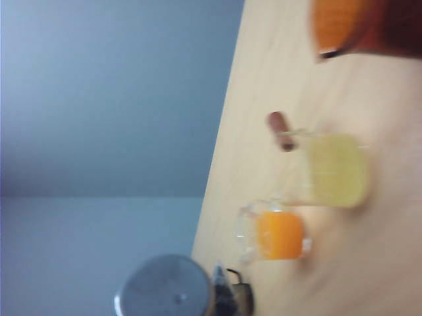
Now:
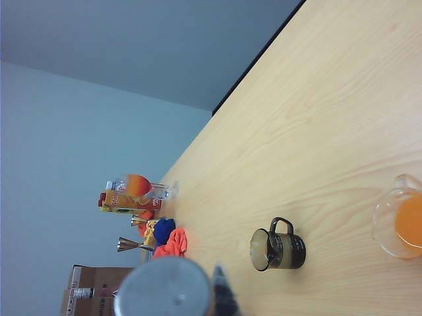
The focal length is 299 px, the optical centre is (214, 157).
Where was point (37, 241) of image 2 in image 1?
out of view
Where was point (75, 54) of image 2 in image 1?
[111, 177]
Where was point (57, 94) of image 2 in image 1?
[100, 214]
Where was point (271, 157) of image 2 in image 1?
[229, 219]
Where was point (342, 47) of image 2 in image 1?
[242, 120]
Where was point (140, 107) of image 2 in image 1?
[173, 209]
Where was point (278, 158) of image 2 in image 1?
[232, 219]
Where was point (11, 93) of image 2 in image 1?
[62, 221]
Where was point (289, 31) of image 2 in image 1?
[224, 118]
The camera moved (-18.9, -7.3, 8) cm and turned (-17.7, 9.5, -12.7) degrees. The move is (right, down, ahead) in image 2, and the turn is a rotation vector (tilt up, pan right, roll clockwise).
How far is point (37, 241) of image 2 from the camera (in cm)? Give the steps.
Same point in image 1: out of view, so can't triangulate
Depth ≈ 181.3 cm
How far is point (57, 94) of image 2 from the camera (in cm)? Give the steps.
Same point in image 1: (100, 214)
Lens distortion: small
Corrected for the turn = (100, 214) rotated by (17.7, -9.5, 12.7) degrees = (38, 87)
Disparity in x = 38 - 57 = -19 px
Pixels from centre = 38 - 214 = -176 px
Depth = (focal length × move right - pixels from centre × move ahead) / disparity = (299 × (-18.9) - (-176) × 8) / (-19) = (-5651.1 - (-1408)) / (-19) = -4243.1 / (-19) = 223.3 cm
